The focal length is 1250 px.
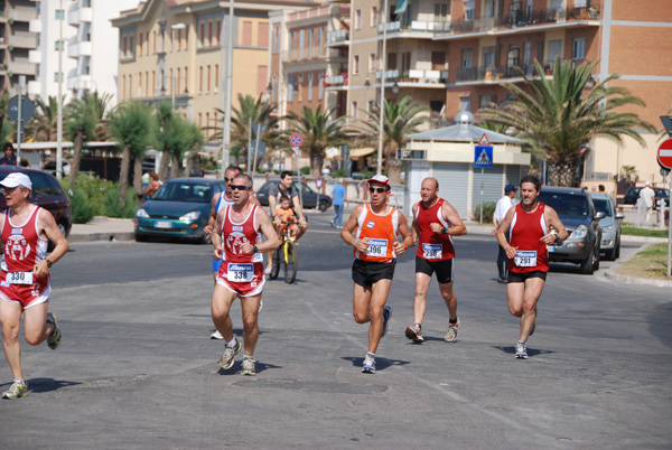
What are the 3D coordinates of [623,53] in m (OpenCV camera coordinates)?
(15.52, -9.29, 67.62)

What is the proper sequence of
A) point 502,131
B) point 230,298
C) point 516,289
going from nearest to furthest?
point 230,298 < point 516,289 < point 502,131

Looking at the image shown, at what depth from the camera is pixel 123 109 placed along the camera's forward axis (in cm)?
4000

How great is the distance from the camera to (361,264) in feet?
37.4

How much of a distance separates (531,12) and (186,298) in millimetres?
58740

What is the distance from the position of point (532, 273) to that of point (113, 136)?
28730 mm

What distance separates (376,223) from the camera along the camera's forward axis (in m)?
11.4

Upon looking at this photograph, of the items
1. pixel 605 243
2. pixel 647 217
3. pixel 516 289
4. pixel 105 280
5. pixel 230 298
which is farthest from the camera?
pixel 647 217

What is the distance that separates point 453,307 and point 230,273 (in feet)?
12.4

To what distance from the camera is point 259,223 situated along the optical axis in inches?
419

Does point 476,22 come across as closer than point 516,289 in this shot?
No

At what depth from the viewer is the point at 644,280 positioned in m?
23.7

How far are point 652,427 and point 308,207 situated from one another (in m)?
55.7

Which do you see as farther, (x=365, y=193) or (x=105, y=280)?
(x=365, y=193)

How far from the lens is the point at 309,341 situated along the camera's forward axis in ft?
42.9

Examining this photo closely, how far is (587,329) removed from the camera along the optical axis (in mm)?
15625

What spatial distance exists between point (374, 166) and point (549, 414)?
70.3 metres

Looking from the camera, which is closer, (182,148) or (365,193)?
(182,148)

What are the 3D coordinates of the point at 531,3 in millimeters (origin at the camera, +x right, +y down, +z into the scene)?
(11479, -12992, 73500)

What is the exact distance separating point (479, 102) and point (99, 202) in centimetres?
4408

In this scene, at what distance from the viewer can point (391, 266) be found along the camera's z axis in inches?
445

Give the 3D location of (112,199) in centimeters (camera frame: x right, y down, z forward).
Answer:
(-672, -76, 3766)

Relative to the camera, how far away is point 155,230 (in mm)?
30125
